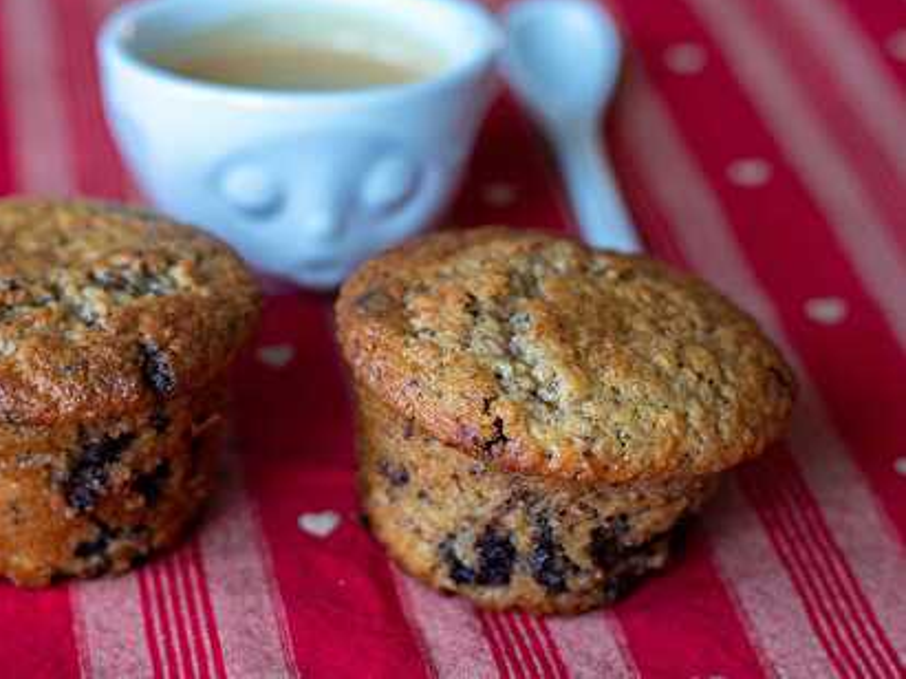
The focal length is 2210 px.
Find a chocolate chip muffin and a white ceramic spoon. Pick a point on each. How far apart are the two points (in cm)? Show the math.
Chocolate chip muffin: pixel (545, 413), depth ≈ 35.3 cm
White ceramic spoon: pixel (572, 100), depth ≈ 50.8 cm
Gap across the image ≈ 6.8 cm
Depth gap = 50.8 - 35.3 = 15.5 cm
Total distance = sqrt(gap across the image^2 + depth gap^2) = sqrt(6.8^2 + 15.5^2) = 16.9 cm
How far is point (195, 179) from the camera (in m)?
0.43
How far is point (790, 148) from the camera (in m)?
0.50
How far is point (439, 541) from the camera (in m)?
0.37
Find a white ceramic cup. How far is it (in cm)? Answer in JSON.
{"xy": [298, 139], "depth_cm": 42.1}
